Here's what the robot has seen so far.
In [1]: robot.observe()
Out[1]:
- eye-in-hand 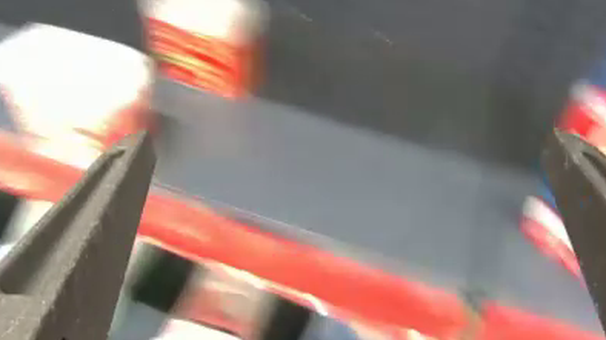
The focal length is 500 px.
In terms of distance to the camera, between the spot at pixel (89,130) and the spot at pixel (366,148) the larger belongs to the spot at pixel (366,148).
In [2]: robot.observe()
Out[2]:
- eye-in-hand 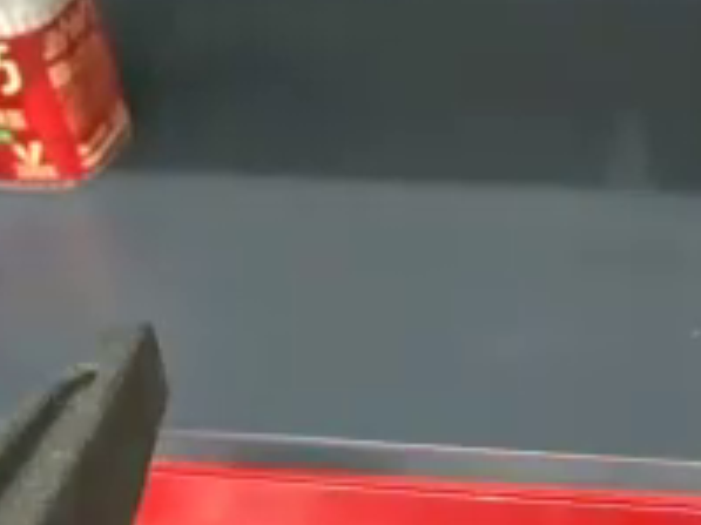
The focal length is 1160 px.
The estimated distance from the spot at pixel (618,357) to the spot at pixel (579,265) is 5.0 cm.
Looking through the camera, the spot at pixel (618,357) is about 34.9 cm away.
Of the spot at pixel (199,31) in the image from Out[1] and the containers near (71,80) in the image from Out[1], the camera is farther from the spot at pixel (199,31) in the image from Out[1].
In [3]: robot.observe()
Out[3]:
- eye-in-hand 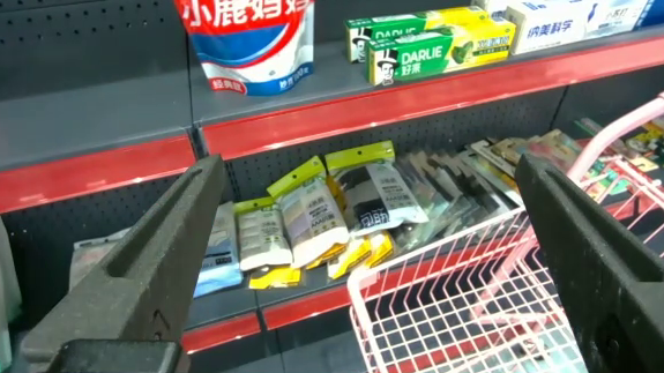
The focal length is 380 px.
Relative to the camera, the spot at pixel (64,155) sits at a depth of 38.7 cm.
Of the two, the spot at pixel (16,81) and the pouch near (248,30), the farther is the spot at pixel (16,81).
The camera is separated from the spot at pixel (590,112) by 108.4 cm.
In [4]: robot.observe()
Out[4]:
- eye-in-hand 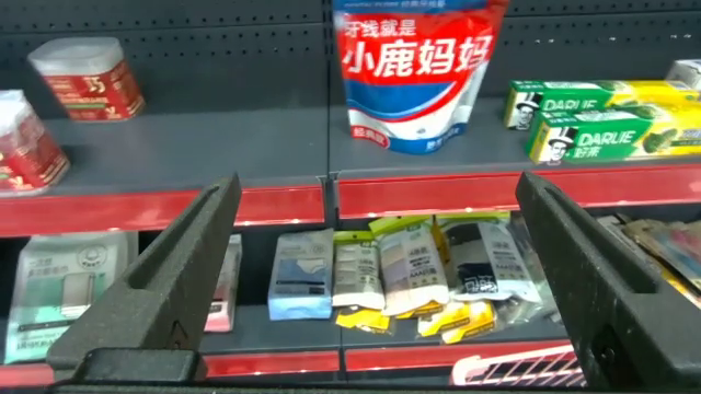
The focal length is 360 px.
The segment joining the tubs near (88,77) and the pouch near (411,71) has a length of 36.3 cm.
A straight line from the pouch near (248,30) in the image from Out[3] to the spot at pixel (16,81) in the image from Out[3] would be 34.6 cm long.
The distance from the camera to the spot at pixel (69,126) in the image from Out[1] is 35.1 cm.
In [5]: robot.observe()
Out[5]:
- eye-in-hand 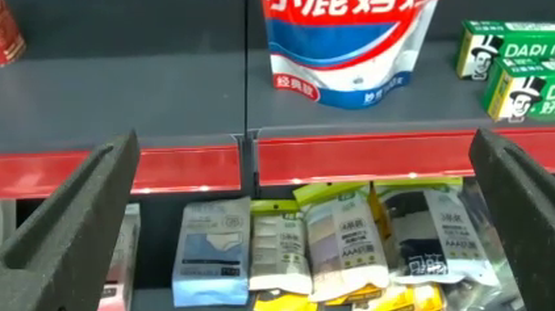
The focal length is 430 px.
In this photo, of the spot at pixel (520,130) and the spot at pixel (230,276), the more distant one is the spot at pixel (230,276).
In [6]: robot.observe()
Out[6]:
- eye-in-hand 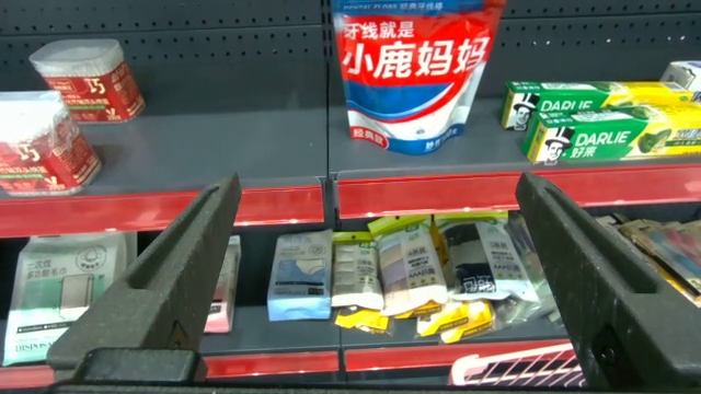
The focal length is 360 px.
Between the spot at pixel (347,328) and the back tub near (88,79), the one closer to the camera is the back tub near (88,79).
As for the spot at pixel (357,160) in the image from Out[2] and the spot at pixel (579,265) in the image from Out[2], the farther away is the spot at pixel (357,160) in the image from Out[2].
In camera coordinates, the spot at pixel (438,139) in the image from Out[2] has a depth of 46.8 cm.
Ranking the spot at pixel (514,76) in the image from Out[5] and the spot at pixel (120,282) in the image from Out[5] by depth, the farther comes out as the spot at pixel (120,282) in the image from Out[5].
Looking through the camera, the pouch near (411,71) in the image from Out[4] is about 32.9 cm away.
